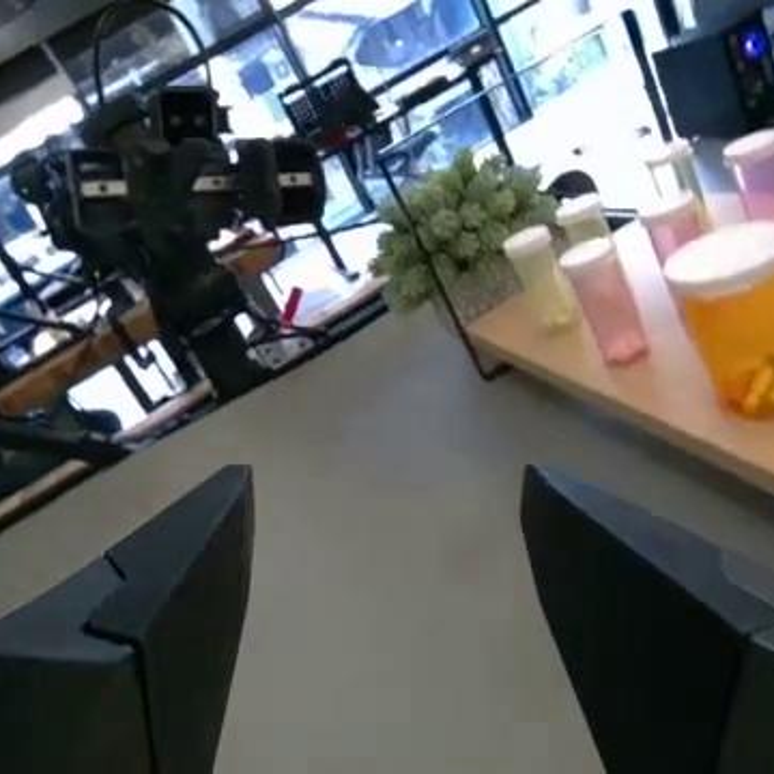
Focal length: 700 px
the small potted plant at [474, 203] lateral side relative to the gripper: Right.
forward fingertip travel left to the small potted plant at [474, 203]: 17 in.
